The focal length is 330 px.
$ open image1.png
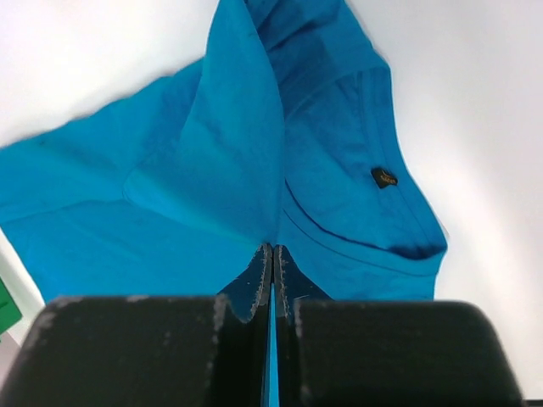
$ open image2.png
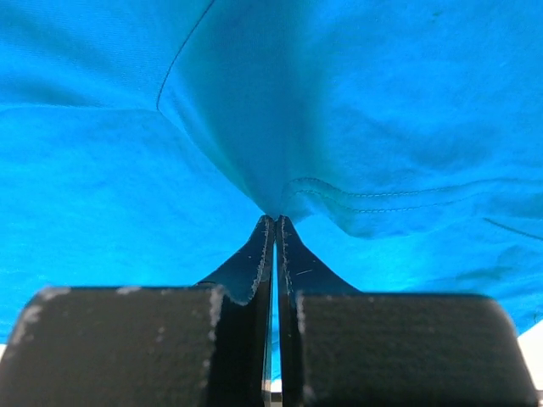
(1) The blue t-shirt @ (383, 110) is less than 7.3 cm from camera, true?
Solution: no
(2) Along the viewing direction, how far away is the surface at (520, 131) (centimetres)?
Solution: 16.1 cm
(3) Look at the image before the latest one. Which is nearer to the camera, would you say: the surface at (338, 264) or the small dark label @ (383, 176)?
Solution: the small dark label @ (383, 176)
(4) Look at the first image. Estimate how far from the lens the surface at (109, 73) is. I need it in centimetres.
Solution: 34.5 cm
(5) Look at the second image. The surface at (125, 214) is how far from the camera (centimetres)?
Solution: 20.7 cm
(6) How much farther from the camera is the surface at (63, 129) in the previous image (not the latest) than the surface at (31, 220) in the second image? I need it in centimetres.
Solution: 19.2 cm
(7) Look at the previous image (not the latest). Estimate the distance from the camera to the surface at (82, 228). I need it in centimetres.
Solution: 47.6 cm
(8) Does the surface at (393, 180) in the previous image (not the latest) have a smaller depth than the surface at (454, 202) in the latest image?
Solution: no
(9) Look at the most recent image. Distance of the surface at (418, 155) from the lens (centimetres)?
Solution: 17.2 cm
